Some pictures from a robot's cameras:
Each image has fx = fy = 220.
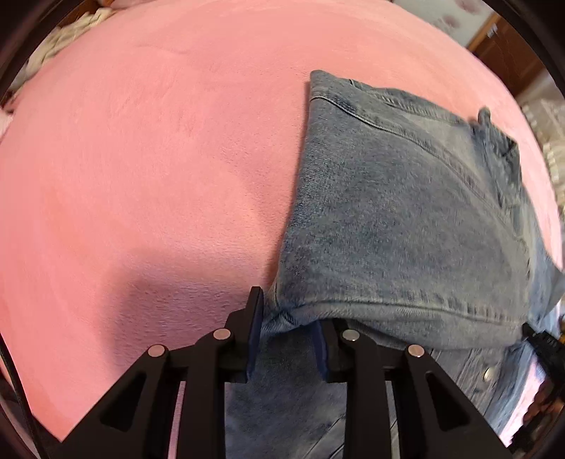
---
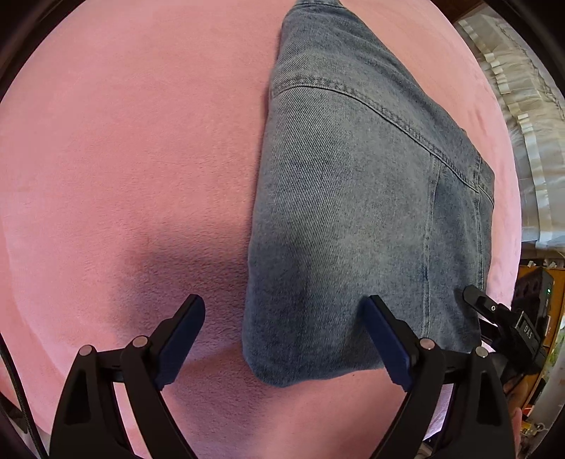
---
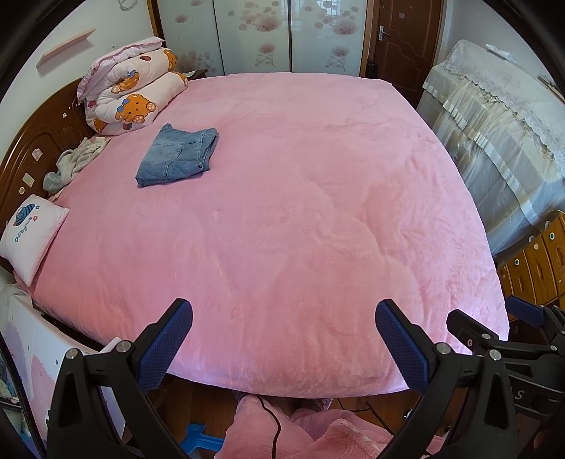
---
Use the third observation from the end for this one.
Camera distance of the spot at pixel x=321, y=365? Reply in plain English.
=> The picture puts the spot at pixel x=321, y=365 at a depth of 6.9 centimetres.
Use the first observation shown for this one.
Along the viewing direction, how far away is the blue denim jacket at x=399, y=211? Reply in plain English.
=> The scene depth at the blue denim jacket at x=399, y=211 is 12.5 centimetres.
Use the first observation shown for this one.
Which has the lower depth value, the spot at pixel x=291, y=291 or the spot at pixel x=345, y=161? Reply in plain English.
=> Of the spot at pixel x=291, y=291 and the spot at pixel x=345, y=161, the lower depth value goes to the spot at pixel x=291, y=291.
